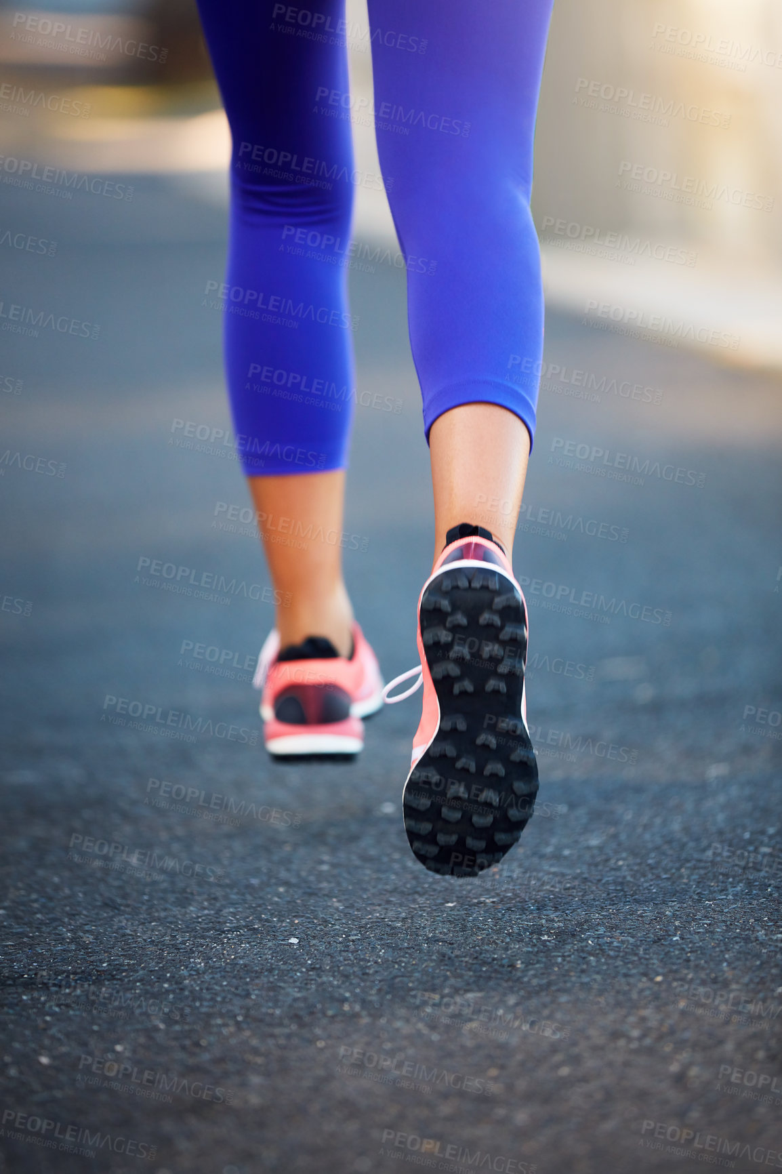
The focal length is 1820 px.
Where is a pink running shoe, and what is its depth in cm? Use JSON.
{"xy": [467, 710], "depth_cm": 136.1}
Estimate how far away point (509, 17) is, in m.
1.42
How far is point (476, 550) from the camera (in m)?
1.37
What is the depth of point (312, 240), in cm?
168.9
